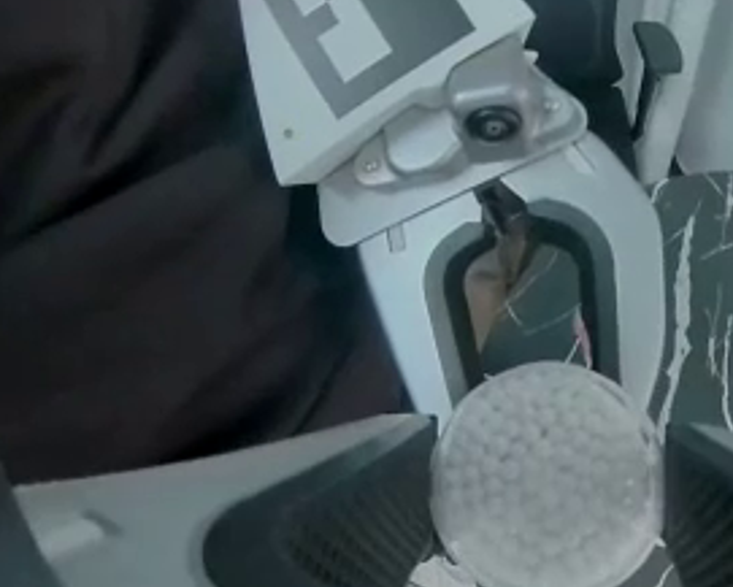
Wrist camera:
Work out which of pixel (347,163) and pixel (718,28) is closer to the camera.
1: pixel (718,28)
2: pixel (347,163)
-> 2
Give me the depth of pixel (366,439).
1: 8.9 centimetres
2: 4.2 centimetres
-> 1
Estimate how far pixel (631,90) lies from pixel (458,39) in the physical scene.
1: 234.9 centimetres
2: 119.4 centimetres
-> 2
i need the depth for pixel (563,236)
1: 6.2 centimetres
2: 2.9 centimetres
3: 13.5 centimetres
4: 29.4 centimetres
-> 3
